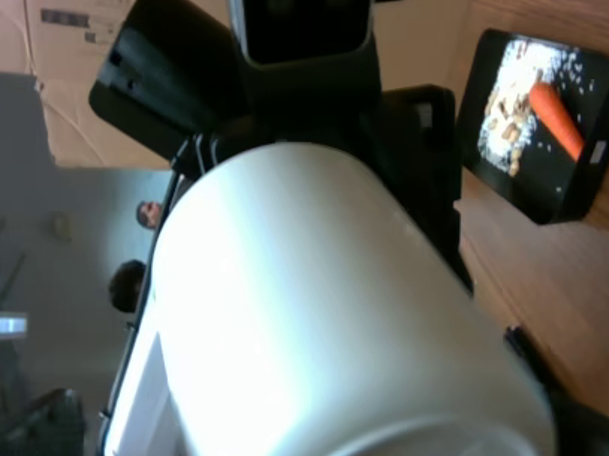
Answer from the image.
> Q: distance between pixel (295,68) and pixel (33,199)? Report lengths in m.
Between pixel (295,68) and pixel (33,199), the distance is 4.281 metres.
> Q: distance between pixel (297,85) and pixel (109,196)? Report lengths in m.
Between pixel (297,85) and pixel (109,196), the distance is 4.052 metres.
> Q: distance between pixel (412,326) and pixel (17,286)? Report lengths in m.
Between pixel (412,326) and pixel (17,286), the distance is 4.768 metres.
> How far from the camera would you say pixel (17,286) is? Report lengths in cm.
From the lens, pixel (17,286) is about 412.3 centimetres away.
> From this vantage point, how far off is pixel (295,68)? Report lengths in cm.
Pixel (295,68) sits 16.2 centimetres from the camera.
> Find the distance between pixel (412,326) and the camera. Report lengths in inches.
The distance from the camera to pixel (412,326) is 2.8 inches.
